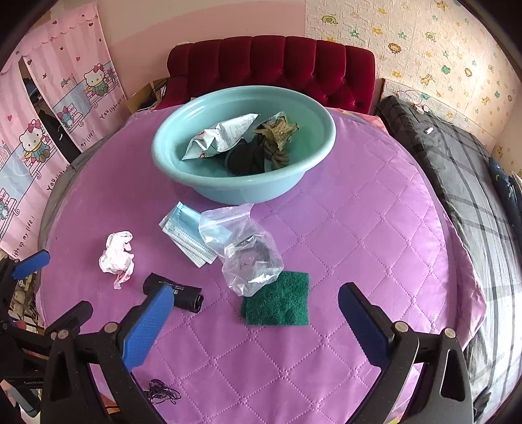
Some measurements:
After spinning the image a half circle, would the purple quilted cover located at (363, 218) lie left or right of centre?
left
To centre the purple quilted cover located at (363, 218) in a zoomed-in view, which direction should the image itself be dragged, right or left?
left
